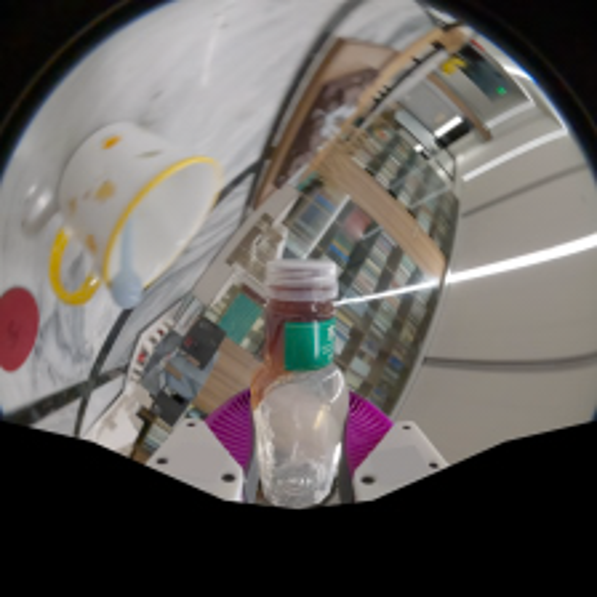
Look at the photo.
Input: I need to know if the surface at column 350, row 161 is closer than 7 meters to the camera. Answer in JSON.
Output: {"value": true}
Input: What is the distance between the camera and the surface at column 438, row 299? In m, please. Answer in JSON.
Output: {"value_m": 3.15}
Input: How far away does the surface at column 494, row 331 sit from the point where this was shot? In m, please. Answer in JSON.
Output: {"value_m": 1.99}
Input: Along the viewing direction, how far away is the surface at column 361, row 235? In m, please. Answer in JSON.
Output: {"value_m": 2.87}
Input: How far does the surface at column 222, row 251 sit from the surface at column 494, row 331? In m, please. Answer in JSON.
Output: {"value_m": 2.91}
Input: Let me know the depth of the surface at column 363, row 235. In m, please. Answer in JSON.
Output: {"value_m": 2.88}
